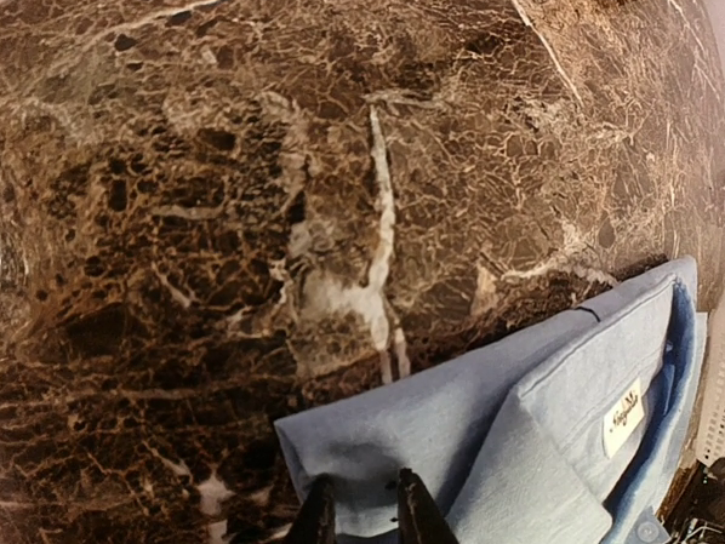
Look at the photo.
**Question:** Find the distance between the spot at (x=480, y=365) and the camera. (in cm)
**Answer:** around 10.3cm

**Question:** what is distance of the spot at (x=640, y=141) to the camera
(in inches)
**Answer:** around 7.2in

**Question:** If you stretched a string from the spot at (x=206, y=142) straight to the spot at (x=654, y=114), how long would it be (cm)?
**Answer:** around 25.0cm

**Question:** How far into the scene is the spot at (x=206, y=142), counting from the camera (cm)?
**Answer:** around 7.6cm

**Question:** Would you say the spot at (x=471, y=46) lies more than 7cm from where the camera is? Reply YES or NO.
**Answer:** YES

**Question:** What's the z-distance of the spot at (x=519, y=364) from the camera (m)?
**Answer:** around 0.105m

